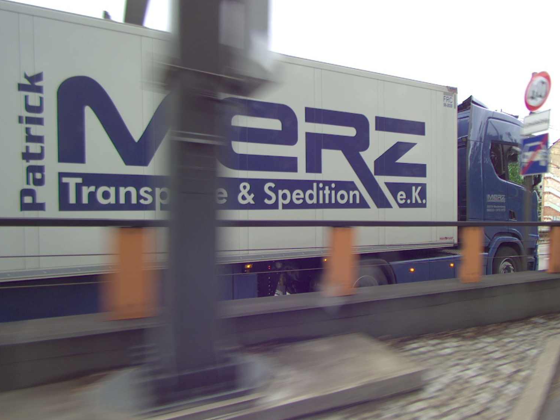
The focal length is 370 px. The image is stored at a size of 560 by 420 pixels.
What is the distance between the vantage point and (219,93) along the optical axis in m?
2.32

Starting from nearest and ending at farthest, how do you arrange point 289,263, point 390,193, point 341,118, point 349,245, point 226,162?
point 226,162, point 349,245, point 289,263, point 341,118, point 390,193

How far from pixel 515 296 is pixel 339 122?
343cm

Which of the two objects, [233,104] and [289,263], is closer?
[233,104]

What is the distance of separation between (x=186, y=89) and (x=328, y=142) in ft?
12.0

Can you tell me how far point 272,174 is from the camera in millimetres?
5245

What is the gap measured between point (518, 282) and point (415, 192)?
2.13 m

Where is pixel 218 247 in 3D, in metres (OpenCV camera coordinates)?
(-0.38, 0.22, 2.30)

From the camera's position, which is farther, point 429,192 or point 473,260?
point 429,192

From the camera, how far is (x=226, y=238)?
2.34 meters

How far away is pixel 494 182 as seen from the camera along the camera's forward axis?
749 centimetres

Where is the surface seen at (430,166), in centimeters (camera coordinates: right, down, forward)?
(304, -84, 726)

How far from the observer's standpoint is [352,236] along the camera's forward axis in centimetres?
378

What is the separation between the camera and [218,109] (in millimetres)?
2306

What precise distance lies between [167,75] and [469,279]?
4.13 metres

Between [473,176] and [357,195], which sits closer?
[357,195]

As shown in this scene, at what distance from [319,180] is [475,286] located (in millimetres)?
2513

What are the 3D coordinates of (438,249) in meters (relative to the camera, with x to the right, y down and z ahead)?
(3.17, 0.76, 7.16)

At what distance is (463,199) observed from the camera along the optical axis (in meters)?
6.99

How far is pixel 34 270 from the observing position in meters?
4.15

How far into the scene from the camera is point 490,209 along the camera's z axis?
7384 millimetres

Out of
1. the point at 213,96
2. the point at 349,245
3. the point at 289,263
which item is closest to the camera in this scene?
the point at 213,96

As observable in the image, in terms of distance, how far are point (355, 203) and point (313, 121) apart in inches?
56.3
